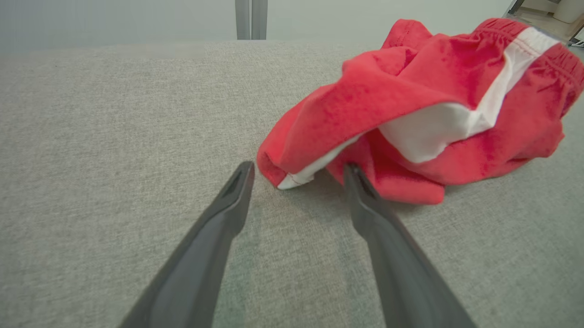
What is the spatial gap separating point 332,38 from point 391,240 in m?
0.690

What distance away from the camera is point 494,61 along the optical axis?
0.157 m

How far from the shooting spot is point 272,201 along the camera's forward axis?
131 mm

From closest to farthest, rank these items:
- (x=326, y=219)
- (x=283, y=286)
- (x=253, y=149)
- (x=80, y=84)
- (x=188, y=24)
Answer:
(x=283, y=286) < (x=326, y=219) < (x=253, y=149) < (x=80, y=84) < (x=188, y=24)

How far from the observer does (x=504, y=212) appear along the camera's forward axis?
149 mm

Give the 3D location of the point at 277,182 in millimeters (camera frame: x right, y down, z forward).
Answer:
(-9, 15, 134)

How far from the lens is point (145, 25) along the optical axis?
0.465m

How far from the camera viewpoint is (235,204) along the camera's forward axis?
0.079 meters

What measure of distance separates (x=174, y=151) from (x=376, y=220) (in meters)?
0.128

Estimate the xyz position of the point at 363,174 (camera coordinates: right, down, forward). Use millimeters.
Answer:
(30, 7, 95)

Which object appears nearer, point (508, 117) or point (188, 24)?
point (508, 117)

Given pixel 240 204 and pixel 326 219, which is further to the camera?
pixel 326 219

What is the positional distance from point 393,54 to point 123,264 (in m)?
0.196

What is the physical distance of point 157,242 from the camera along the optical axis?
0.357 ft

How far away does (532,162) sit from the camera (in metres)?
0.188

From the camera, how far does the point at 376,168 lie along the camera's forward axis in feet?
0.365

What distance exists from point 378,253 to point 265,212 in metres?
0.071

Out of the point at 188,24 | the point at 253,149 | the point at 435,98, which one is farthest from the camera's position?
the point at 188,24

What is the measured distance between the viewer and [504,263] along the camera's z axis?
126 millimetres

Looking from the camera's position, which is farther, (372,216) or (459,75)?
(459,75)

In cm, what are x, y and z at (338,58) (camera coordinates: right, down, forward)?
(5.7, -12.1, 27.1)

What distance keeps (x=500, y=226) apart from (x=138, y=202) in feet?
0.734

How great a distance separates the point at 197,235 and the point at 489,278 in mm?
156
